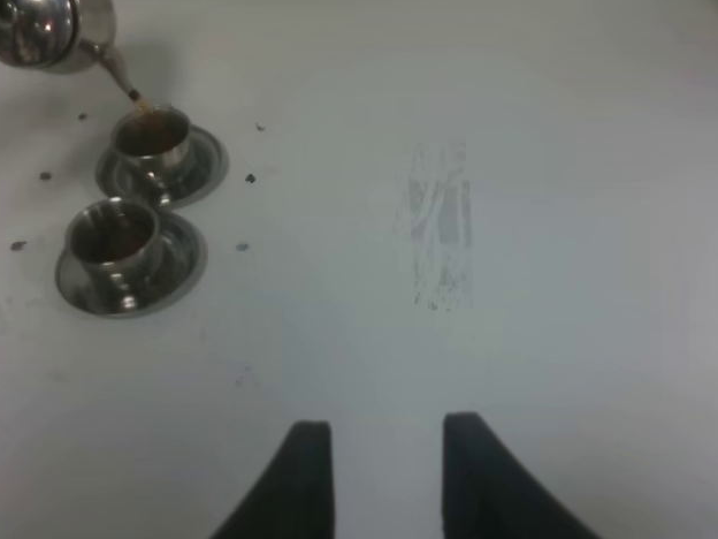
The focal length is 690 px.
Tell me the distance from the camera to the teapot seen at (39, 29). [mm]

417

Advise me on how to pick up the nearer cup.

Grip it gently by its sides and keep it level, as it may hold liquid.

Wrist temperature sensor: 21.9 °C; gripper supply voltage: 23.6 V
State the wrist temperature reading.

21.9 °C

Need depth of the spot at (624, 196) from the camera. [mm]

503

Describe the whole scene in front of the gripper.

Two small metal cups on metal saucers sit on the left side of a pale, mostly empty surface, and a shiny metal pot at the top left has its spout over the farther cup. There are several dark specks around the cups and a scuffed grey patch near the middle of the surface. Two dark gripper fingers reach in from the bottom edge.

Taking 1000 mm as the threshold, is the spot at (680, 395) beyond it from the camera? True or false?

False.

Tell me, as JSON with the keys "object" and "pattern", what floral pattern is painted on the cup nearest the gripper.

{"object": "cup nearest the gripper", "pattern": null, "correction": "No floral pattern is visible; the cup is plain, shiny metal."}

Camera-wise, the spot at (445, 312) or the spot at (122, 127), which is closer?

spot at (445, 312)

